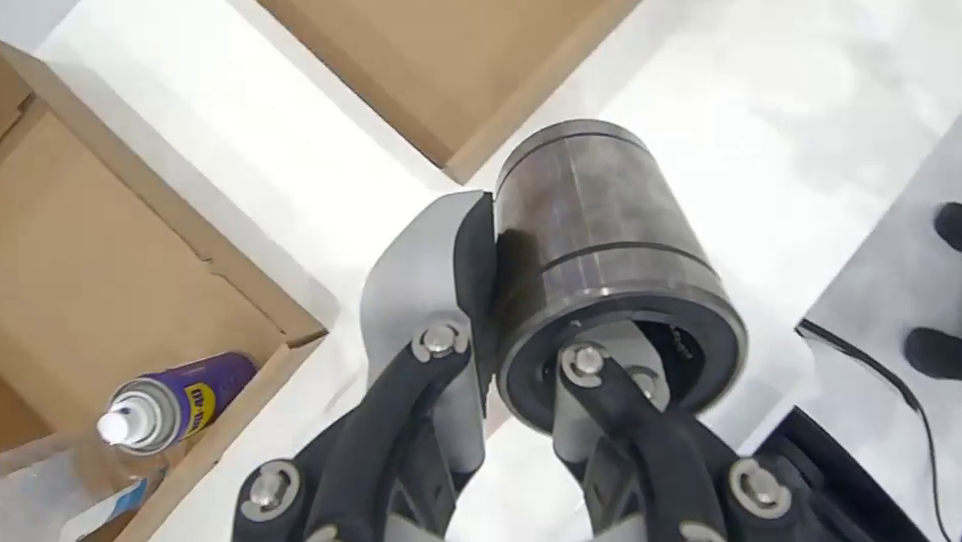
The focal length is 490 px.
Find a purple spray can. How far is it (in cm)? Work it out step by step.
Location: (192, 392)
Opposite edges: (165, 370), (194, 435)
Apparent span = sqrt((194 - 165)^2 + (435 - 370)^2) = 71 px
Actual span ≈ 4.2 cm
Depth = focal length * actual span / apparent span = 490 * 4.2 / 71 = 29.0 cm
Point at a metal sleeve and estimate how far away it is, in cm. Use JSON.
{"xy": [607, 268], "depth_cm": 10.6}
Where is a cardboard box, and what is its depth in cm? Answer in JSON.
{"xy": [43, 268], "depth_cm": 34.7}
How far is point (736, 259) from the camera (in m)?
0.38
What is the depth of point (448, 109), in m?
0.37
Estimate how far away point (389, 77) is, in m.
0.37
